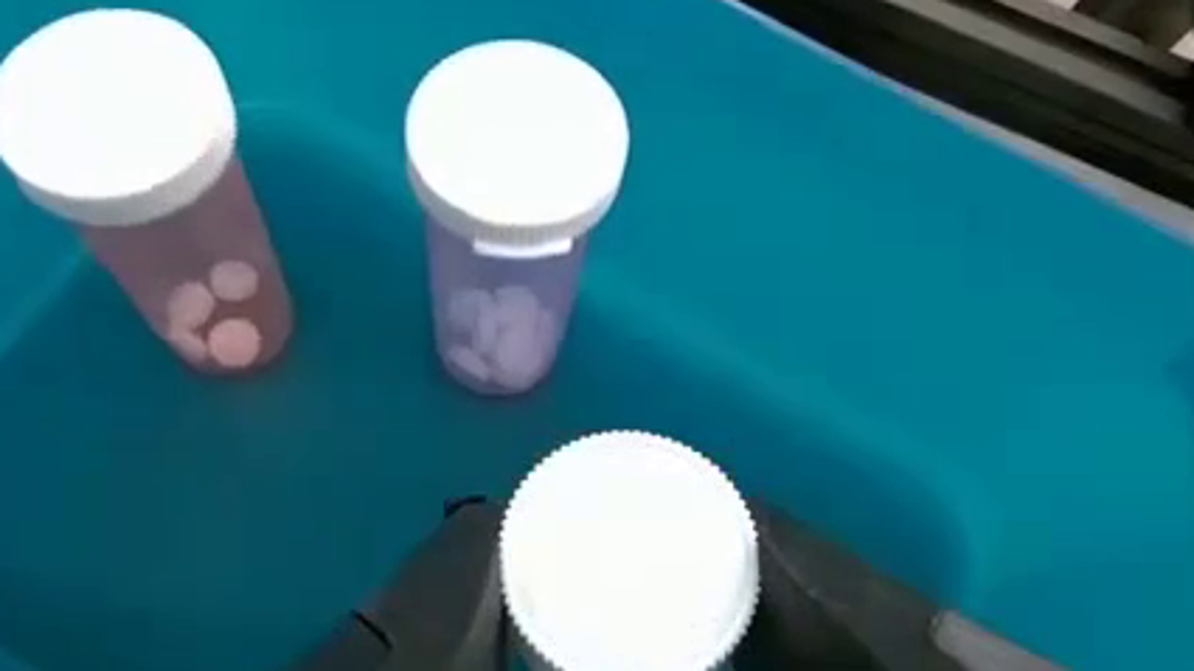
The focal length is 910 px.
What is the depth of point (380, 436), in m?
0.161
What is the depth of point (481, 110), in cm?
10.9
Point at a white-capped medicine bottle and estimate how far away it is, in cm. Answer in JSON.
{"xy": [625, 565], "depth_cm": 8.8}
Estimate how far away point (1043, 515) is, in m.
0.147
